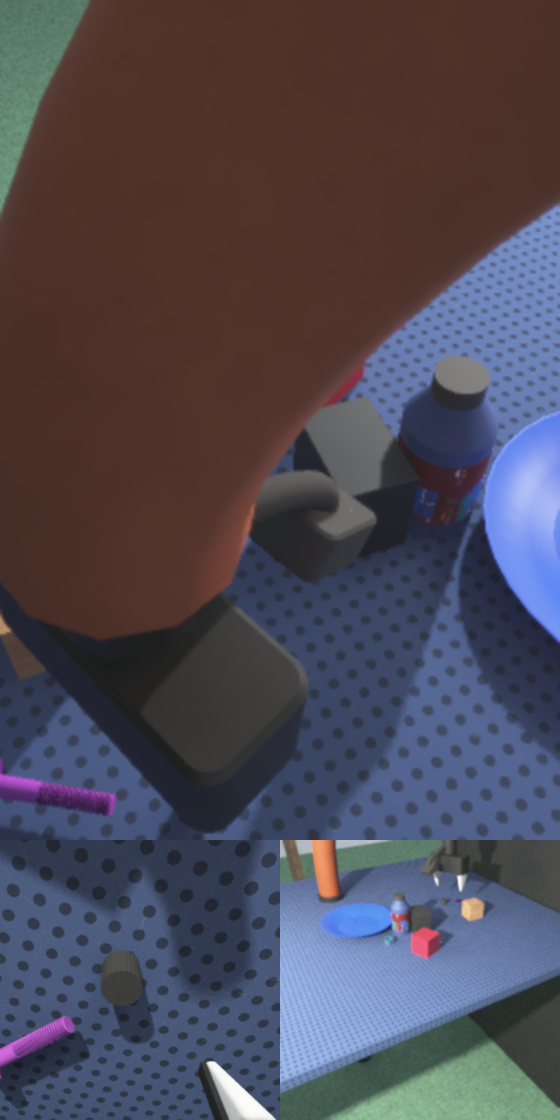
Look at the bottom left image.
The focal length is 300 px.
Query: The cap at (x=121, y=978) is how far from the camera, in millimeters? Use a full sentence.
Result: The cap at (x=121, y=978) is at a depth of 128 millimeters.
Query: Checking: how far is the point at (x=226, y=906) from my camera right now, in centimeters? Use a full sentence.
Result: In this image, the depth of the point at (x=226, y=906) is roughly 13.6 centimeters.
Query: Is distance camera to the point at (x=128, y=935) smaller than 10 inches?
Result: Yes.
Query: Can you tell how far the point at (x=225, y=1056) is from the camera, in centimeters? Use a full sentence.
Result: Measured from the camera, the point at (x=225, y=1056) is 18.4 centimeters away.
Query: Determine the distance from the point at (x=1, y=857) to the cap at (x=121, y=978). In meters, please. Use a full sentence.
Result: The distance from the point at (x=1, y=857) to the cap at (x=121, y=978) is 0.071 meters.
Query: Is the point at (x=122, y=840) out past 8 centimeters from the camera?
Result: Yes.
